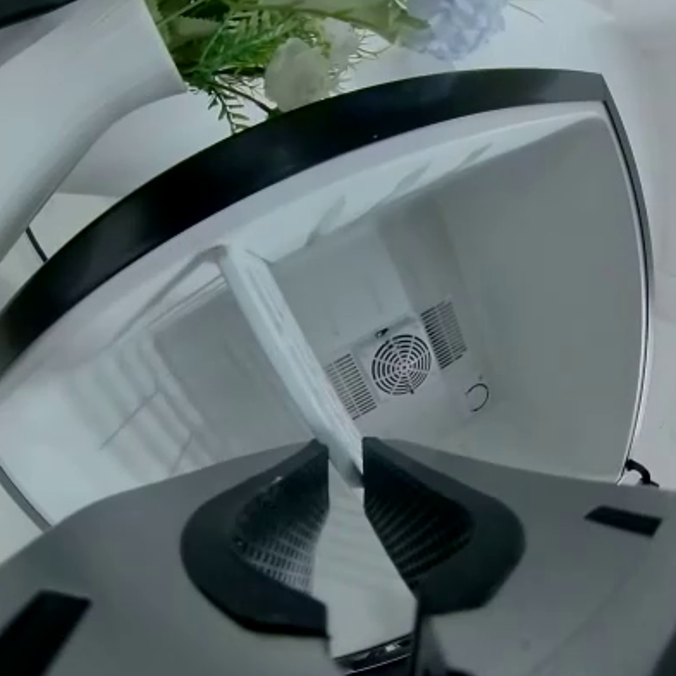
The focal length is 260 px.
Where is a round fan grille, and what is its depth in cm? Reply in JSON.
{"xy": [396, 363], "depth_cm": 31.6}
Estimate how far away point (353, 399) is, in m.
0.32
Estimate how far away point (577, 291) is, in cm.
17.5
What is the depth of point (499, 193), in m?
0.20
